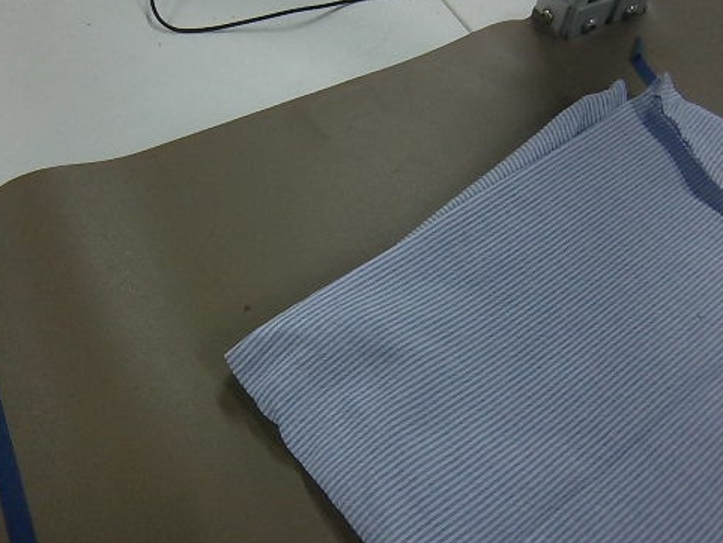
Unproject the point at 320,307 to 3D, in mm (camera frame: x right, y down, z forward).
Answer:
(-19, 17, 324)

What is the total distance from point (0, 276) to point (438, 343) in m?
0.21

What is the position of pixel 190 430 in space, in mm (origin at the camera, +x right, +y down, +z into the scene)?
(-74, 69, 300)

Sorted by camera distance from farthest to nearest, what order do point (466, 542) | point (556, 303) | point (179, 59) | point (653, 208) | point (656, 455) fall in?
point (179, 59) > point (653, 208) > point (556, 303) > point (656, 455) > point (466, 542)

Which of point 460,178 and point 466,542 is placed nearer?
point 466,542

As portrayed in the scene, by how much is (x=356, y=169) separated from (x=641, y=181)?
0.15 m

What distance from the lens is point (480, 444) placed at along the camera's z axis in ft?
0.99

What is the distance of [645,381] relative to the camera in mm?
319

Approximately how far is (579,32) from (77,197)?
1.025 feet

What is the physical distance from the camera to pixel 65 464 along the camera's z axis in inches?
11.41

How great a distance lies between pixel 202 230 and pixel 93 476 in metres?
0.13

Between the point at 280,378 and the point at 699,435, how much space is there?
0.18 meters

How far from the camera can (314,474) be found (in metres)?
0.29

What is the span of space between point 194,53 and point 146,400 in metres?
0.36

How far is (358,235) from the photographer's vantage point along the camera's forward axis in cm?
35.8

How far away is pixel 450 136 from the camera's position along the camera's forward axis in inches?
15.56

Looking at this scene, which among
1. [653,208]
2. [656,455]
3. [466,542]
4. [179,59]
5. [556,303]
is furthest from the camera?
[179,59]

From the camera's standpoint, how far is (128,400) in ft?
1.00

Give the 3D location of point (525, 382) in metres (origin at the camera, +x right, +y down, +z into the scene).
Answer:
(0.074, 0.050, 0.317)

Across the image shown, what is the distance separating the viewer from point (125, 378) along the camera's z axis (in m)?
0.31

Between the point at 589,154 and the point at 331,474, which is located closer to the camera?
the point at 331,474

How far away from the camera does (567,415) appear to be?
0.31m

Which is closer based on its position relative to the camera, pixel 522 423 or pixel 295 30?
pixel 522 423
